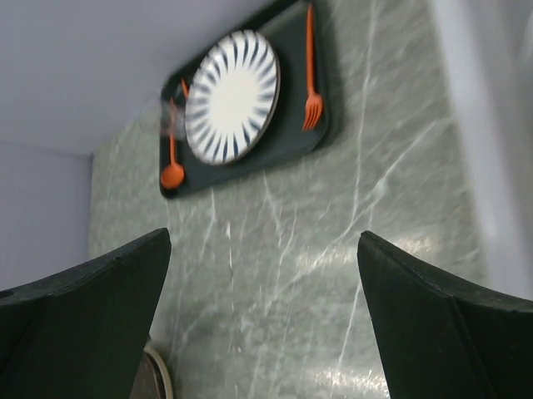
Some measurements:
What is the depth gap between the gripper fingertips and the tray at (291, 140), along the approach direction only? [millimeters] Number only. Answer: 245
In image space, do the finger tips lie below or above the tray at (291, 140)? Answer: below
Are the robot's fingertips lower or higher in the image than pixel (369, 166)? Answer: lower
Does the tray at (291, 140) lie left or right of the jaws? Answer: right
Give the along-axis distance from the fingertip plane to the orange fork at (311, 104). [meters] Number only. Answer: 0.262
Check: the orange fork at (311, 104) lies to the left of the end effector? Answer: no
